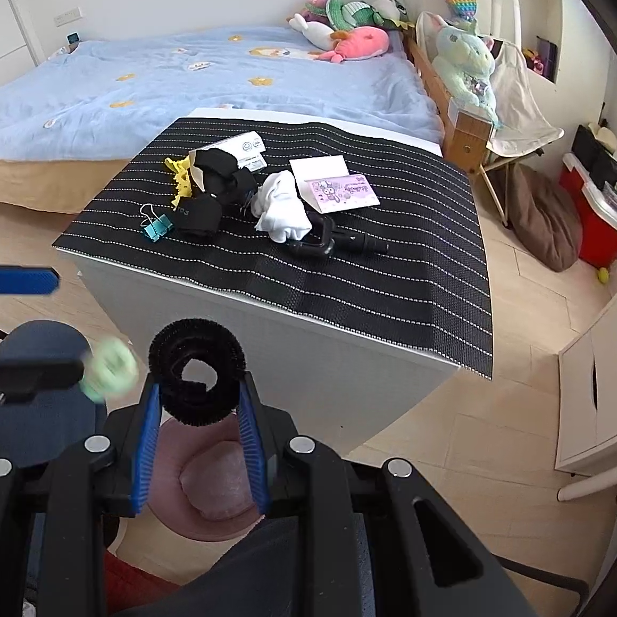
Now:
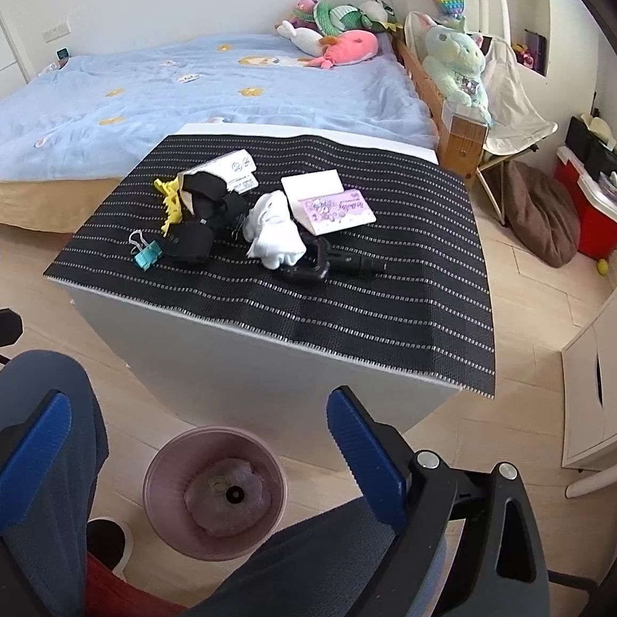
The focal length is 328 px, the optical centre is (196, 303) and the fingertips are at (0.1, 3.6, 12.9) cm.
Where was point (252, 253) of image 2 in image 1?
[260, 227]
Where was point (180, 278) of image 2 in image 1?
[188, 250]
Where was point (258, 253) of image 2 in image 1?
[265, 227]
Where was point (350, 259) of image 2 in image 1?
[354, 238]
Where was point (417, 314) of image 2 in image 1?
[417, 293]
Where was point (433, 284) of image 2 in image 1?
[433, 266]
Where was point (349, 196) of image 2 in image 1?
[354, 179]
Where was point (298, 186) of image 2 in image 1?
[305, 169]
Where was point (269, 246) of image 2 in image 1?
[277, 220]
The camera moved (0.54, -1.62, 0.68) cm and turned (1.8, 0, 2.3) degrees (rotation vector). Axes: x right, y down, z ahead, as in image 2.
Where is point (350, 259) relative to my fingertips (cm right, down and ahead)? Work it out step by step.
Match in image 1: (354, 238)
Lens distortion: too large to triangulate
Depth ≈ 23.4 cm
Right of the camera ≈ 12.1 cm
Down from the camera ≈ -3.4 cm
Offset = (right, down, depth) − fingertips = (12.1, -3.4, 23.4) − (0.1, 3.6, 12.9) = (12.0, -7.0, 10.5) cm
Is that point where the fingertips would close? no
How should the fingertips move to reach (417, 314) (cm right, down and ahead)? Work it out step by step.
Match in image 1: (417, 293)
Lens distortion: too large to triangulate
Depth ≈ 20.5 cm
Right of the camera ≈ 16.6 cm
Down from the camera ≈ 0.8 cm
Offset = (right, down, depth) − fingertips = (16.6, 0.8, 20.5) − (0.1, 3.6, 12.9) = (16.5, -2.8, 7.6) cm
Is that point where the fingertips would close? no
